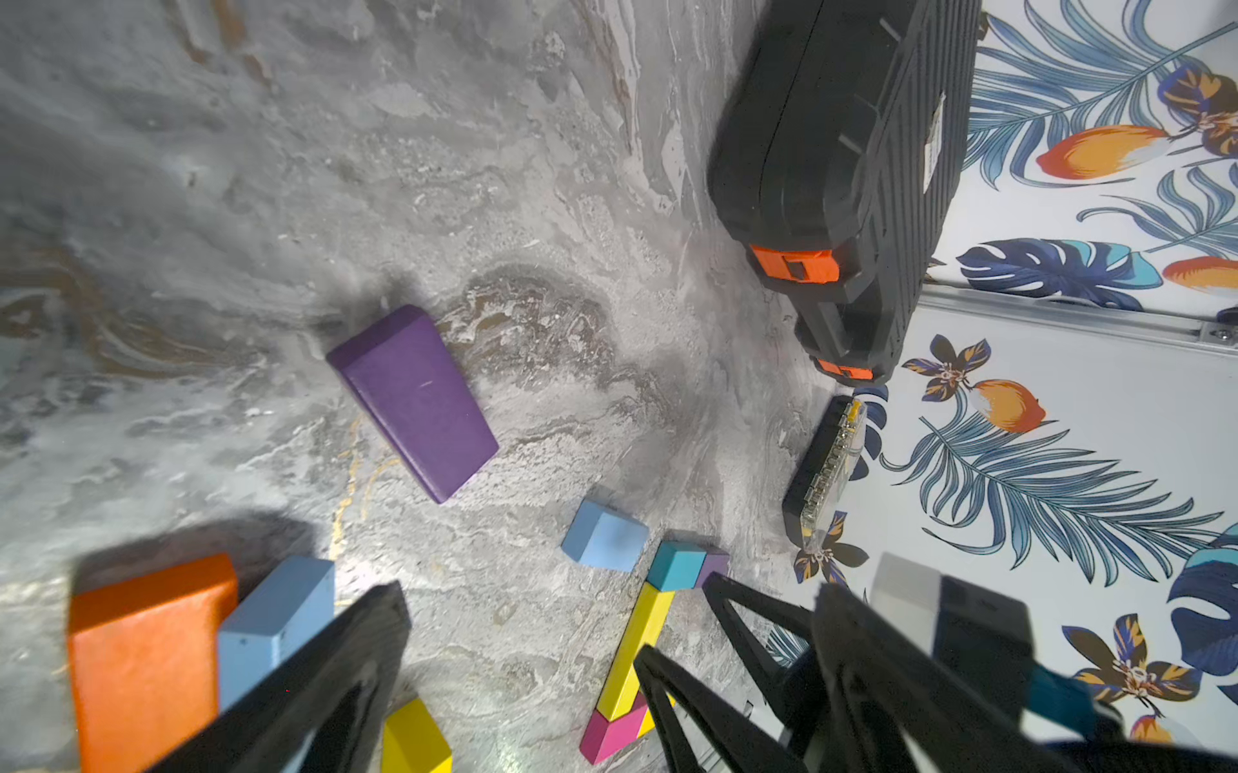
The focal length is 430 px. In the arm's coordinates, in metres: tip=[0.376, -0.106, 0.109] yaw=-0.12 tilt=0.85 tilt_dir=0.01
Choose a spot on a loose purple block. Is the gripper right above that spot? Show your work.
Loose purple block: pixel (414, 401)
Spot straight below the gripper: (426, 465)
Gap right in the image: about -0.001 m
Gap up in the image: about 0.023 m
Image right, in the arm's axes = (cos(yaw), sin(yaw)) = (cos(-0.12), sin(-0.12)) = (0.993, -0.120)
Image up, in the arm's axes = (-sin(yaw), cos(yaw)) = (0.120, 0.993)
Move = gap right * image right + gap up * image up = -0.001 * (0.993, -0.120) + 0.023 * (0.120, 0.993) = (0.002, 0.023) m
Goal = tip + move = (0.376, -0.106) + (0.002, 0.023) = (0.378, -0.083) m
Distance to move = sqrt(0.002^2 + 0.023^2) = 0.023 m
Lined up (within 0.02 m)? 0.023 >= 0.02, so no
